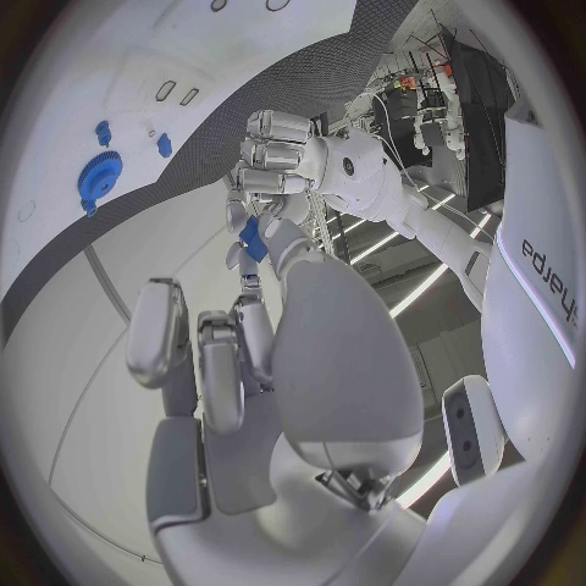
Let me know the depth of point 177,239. 36.6 inches
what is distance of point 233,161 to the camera 20.0 inches
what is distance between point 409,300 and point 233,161 83.3 inches
